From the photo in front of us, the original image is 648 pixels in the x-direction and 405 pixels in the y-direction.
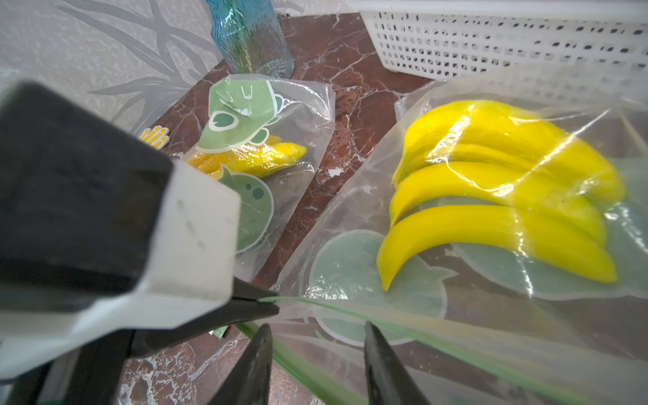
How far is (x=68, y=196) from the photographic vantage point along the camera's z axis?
0.036m

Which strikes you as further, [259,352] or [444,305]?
[444,305]

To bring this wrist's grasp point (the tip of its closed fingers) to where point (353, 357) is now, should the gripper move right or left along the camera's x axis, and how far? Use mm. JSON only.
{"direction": "right", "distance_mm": 31}

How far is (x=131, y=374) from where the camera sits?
0.825 feet

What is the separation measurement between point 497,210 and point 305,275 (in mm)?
174

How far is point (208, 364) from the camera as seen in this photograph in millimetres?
229

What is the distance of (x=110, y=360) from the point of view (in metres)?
0.085

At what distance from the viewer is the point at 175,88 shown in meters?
0.630

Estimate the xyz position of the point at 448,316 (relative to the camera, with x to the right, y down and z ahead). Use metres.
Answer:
(0.102, 0.081, 0.177)

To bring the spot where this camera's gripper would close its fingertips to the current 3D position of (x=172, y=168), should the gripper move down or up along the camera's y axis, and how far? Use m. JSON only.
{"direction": "up", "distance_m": 0.058}

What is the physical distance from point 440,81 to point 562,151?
7.41 inches

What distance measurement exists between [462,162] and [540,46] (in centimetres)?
11.8

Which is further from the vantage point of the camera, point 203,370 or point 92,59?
point 92,59

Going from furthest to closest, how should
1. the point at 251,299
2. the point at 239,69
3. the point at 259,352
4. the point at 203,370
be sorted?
the point at 239,69
the point at 203,370
the point at 251,299
the point at 259,352

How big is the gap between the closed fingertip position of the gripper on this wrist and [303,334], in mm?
133

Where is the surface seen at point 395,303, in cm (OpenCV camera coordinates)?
(6.6, 7.8, 19.2)

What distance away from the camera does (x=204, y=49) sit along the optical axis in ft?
2.119

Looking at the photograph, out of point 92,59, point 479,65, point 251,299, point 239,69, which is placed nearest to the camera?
point 251,299

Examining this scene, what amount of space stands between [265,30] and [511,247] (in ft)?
1.537

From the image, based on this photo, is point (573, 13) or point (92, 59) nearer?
point (573, 13)

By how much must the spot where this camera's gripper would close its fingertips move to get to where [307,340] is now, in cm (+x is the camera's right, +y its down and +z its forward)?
(-0.9, 6.6, 11.3)

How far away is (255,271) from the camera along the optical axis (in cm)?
26.0

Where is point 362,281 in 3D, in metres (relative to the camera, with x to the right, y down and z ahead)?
(0.042, 0.067, 0.209)

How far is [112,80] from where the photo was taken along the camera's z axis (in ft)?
1.767

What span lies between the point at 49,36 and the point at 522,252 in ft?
2.695

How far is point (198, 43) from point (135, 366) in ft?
2.317

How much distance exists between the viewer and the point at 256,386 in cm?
7.1
